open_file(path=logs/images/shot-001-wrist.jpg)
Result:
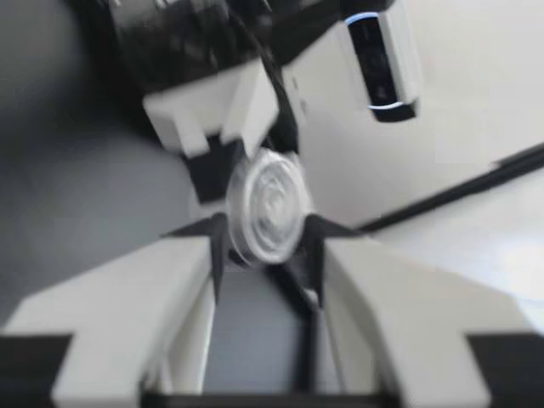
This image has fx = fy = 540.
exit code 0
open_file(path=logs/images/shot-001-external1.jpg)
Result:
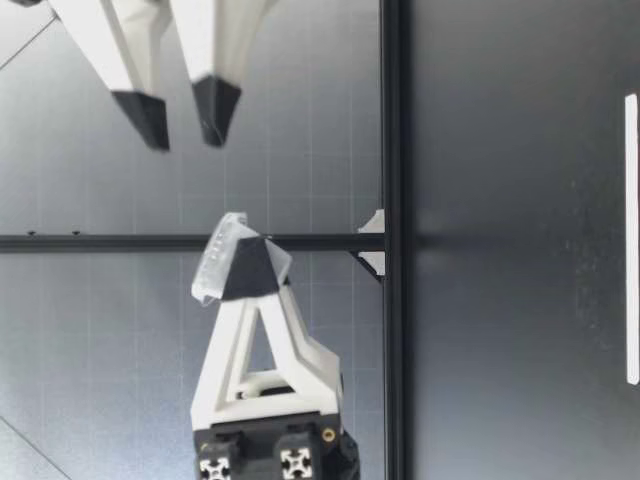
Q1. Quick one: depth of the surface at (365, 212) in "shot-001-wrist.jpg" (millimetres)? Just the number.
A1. 784

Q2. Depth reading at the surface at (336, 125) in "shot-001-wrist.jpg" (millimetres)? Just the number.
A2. 773

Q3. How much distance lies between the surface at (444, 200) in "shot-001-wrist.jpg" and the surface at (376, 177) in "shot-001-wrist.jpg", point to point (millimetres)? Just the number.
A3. 101

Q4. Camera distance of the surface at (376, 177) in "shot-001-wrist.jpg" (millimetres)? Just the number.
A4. 771

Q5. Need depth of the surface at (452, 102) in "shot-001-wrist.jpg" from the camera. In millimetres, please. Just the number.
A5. 719

